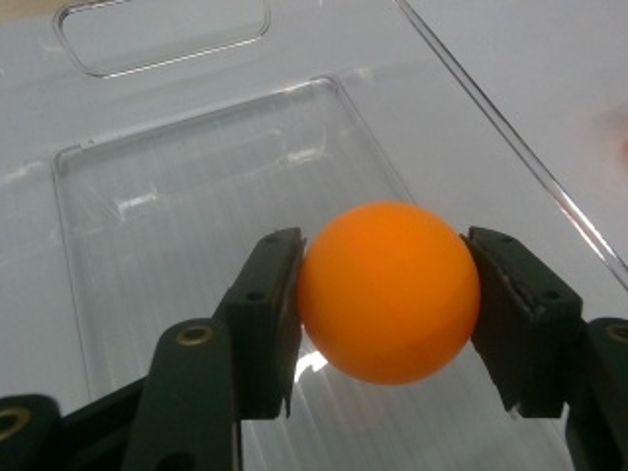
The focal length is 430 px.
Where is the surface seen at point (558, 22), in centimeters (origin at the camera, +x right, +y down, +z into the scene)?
(16.0, -14.0, 26.7)

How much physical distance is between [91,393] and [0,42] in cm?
21.9

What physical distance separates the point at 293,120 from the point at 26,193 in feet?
0.439

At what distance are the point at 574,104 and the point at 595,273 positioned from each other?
0.350 ft

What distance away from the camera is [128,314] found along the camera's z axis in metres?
0.183

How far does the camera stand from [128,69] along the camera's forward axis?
25.0 cm

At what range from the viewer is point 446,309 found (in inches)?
3.03

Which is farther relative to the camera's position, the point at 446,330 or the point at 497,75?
the point at 497,75

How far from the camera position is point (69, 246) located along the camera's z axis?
0.650ft

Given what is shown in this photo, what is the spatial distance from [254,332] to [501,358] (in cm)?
4.6

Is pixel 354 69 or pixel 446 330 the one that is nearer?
pixel 446 330

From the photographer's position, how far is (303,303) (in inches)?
3.51

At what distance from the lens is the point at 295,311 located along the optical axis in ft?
0.291

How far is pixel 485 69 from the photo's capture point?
24.7 centimetres

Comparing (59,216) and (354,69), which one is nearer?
(59,216)

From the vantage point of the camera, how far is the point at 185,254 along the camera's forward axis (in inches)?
7.68

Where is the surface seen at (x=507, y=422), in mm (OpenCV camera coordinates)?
(74, 72, 158)
